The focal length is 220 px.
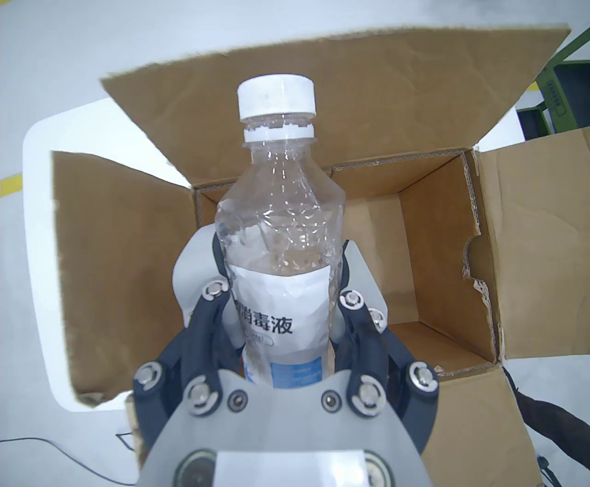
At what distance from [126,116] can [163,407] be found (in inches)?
20.85

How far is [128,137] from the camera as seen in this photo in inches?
15.84

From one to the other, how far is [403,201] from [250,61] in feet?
1.08

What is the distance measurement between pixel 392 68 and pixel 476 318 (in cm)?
26.7

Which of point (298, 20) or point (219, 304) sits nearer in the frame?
point (219, 304)

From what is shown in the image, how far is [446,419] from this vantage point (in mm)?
189

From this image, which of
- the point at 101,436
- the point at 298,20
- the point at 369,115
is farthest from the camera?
the point at 101,436

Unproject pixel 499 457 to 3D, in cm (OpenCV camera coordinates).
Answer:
(19.1, 19.0, 16.7)

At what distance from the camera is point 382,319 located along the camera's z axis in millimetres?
86

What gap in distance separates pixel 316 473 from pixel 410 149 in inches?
10.51

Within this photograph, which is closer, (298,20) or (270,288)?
(270,288)

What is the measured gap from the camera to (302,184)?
0.09 m

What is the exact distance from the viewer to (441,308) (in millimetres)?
303

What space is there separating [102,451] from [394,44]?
1.71m

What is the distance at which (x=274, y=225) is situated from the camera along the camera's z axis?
0.275ft

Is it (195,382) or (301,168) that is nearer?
(195,382)

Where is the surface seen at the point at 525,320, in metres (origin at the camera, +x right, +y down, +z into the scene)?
(0.244, 0.076, 0.206)

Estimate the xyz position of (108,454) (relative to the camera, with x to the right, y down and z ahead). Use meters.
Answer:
(-0.872, 1.018, 0.955)

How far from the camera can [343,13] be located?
558mm

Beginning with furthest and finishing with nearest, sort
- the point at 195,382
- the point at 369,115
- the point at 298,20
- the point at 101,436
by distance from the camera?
1. the point at 101,436
2. the point at 298,20
3. the point at 369,115
4. the point at 195,382

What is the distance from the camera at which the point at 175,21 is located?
1.899ft

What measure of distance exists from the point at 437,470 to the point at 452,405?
57 millimetres

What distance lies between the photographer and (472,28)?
11.9 cm
